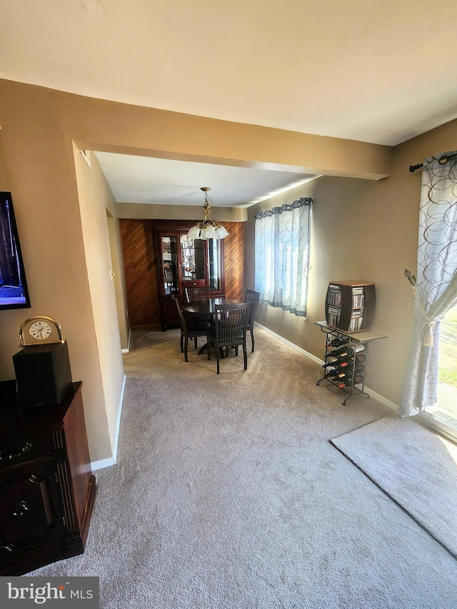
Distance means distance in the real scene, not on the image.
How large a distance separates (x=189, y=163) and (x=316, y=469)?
2901 millimetres

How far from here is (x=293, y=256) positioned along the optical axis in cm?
380

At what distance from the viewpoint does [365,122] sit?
6.07 ft

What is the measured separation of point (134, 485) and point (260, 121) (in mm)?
2622

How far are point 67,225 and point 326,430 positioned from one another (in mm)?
2470

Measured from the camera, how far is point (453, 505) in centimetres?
154

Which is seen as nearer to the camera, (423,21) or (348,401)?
(423,21)

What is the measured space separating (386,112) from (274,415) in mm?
2529

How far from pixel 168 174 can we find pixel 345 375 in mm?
2985

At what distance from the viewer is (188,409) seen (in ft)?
8.38

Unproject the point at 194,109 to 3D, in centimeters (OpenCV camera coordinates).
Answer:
(-21, -123, 162)

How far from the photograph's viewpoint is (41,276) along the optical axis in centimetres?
150

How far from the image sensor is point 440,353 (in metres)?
2.21

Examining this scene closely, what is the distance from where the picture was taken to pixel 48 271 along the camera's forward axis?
1.51 metres

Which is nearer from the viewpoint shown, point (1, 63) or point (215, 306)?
point (1, 63)

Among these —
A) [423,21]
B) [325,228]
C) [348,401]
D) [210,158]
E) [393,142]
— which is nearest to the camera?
[423,21]

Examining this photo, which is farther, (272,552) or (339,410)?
(339,410)

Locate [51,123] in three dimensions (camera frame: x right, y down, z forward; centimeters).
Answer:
(-97, -98, 140)

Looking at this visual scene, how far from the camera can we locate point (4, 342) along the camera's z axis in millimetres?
1499

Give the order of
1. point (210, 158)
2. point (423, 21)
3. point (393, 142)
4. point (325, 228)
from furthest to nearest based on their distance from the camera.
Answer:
point (325, 228), point (393, 142), point (210, 158), point (423, 21)

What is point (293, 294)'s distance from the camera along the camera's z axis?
3914mm

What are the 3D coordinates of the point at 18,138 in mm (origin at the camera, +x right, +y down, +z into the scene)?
(-1108, -873, 1352)

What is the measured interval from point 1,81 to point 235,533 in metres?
2.66
